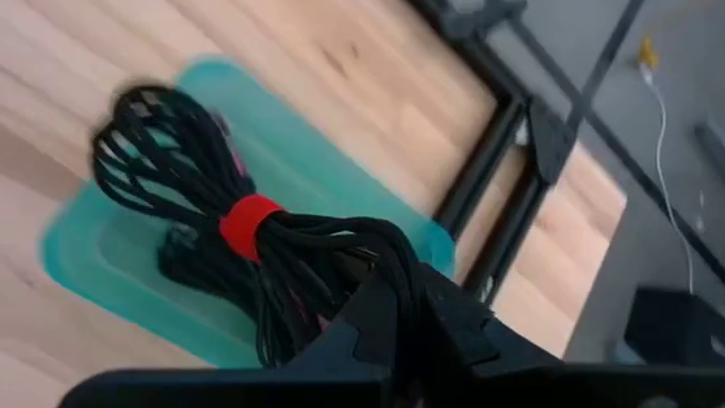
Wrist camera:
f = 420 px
* **line length the surface at 617,17 to the surface at 720,197:** 105.9 centimetres
* **measured depth of the surface at 349,123:** 31.2 centimetres
* **farther item, the surface at 91,190 vs the surface at 617,17:** the surface at 617,17
* **the surface at 539,162 distance to camera:** 35.8 centimetres
* **the surface at 154,361 depth from viewpoint:** 24.4 centimetres
